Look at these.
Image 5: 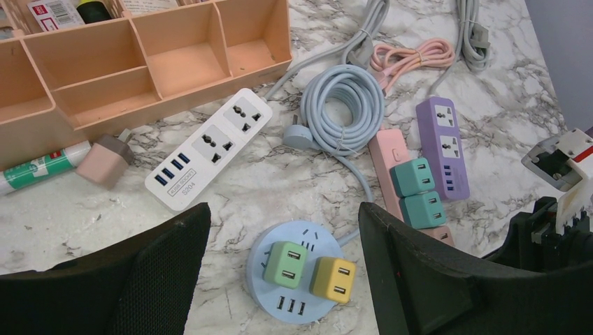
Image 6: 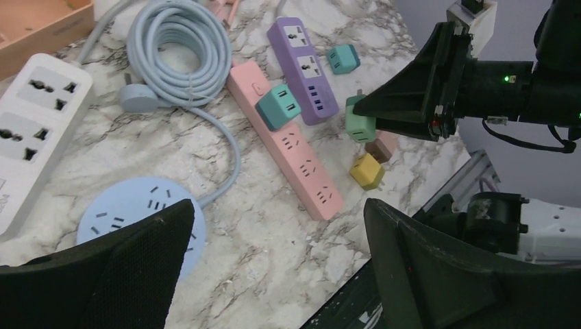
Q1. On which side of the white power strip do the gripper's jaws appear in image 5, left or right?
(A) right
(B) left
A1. (A) right

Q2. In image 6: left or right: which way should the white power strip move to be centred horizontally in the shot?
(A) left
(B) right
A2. (B) right

